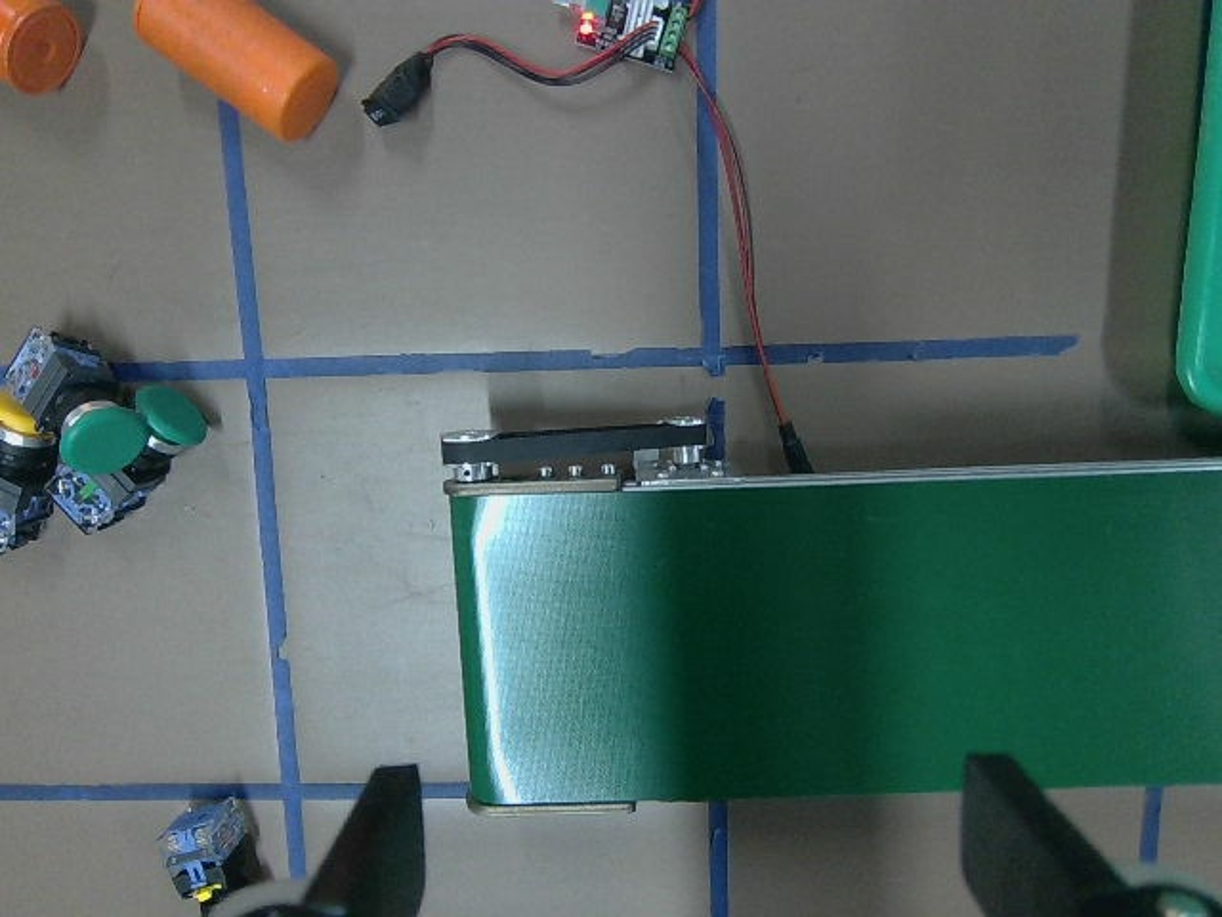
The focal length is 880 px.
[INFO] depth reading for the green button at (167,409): 44.8 centimeters
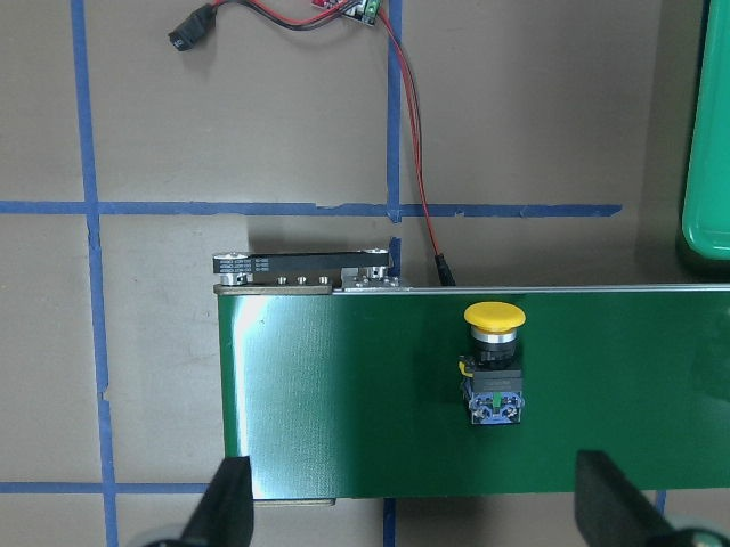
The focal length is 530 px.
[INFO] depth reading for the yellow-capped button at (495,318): 34.6 centimeters
